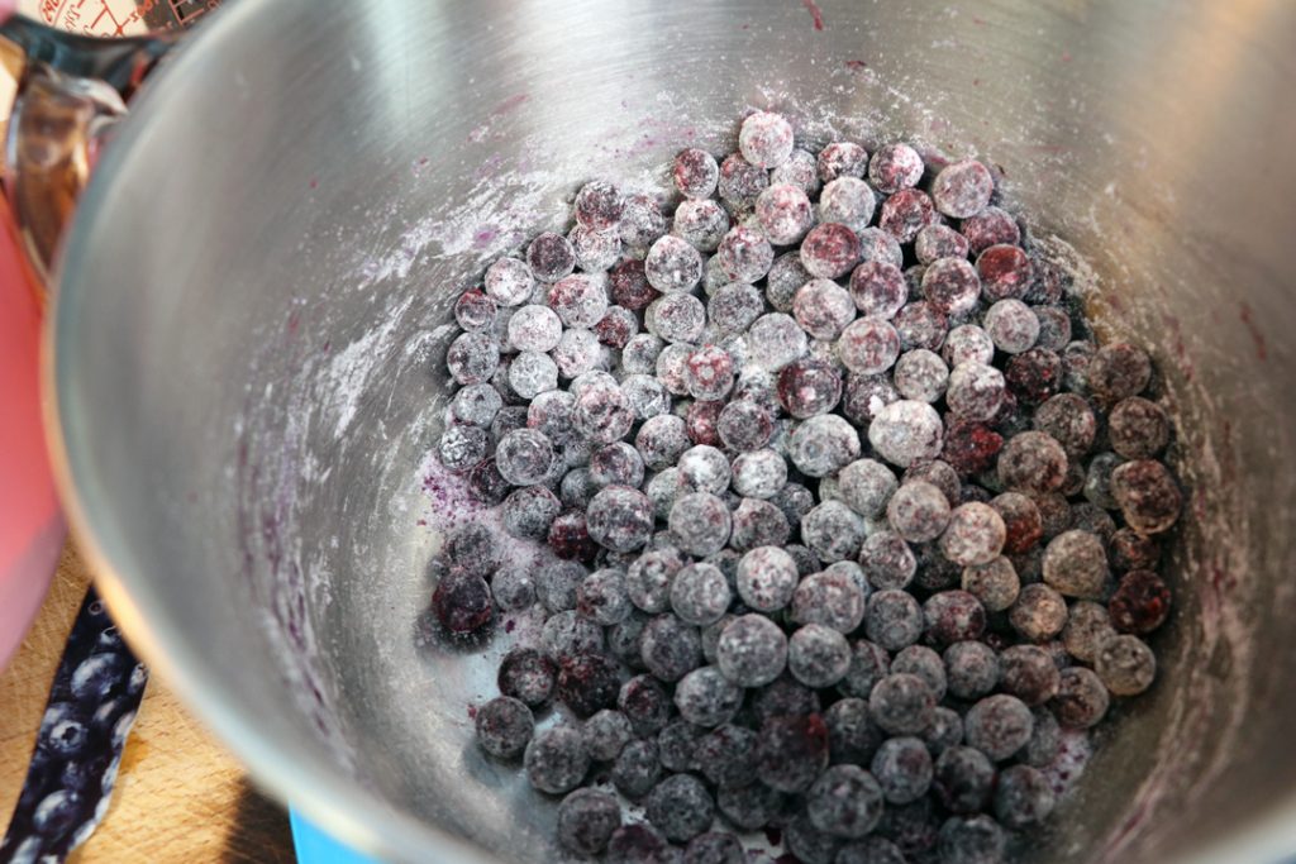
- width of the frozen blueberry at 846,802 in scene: 1.3 cm
